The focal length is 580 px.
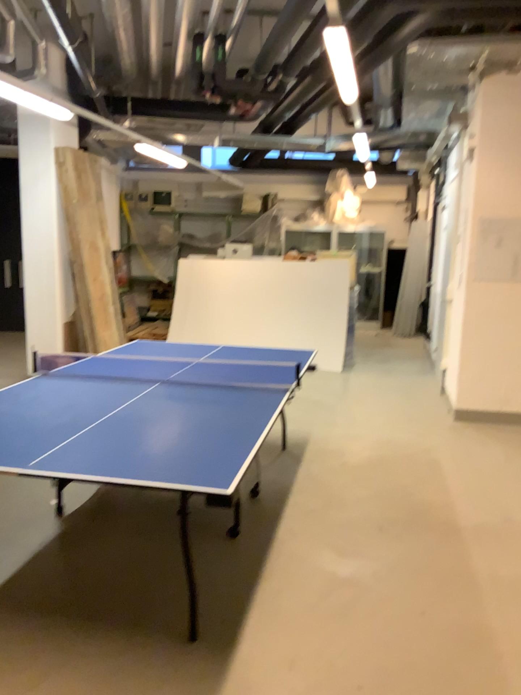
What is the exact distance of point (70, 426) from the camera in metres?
2.50

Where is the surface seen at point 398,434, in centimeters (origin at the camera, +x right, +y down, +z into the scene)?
(118, 80, 489)

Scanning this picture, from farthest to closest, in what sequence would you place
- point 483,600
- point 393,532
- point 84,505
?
point 84,505 > point 393,532 > point 483,600

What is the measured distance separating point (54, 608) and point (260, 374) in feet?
4.81

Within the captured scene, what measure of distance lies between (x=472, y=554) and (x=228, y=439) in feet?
5.11

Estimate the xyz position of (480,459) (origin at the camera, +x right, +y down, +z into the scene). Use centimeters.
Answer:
(170, 91, 443)

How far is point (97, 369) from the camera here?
328cm

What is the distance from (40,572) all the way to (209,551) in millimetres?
803

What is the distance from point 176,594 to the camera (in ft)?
8.39

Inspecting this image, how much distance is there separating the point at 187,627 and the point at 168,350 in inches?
74.1

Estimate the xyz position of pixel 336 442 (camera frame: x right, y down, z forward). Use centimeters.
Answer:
(62, 83, 463)

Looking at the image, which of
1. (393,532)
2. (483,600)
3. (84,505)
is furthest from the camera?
(84,505)

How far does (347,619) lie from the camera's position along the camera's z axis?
2.42m

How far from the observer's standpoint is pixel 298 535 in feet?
10.2

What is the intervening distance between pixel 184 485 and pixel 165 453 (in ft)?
0.81

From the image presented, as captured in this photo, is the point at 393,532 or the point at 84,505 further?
the point at 84,505

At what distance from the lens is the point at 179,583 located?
2637 millimetres

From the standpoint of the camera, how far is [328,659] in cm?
217

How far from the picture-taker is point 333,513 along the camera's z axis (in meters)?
3.39

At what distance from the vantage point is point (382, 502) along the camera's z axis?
356cm

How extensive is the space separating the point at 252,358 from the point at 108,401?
3.00 feet
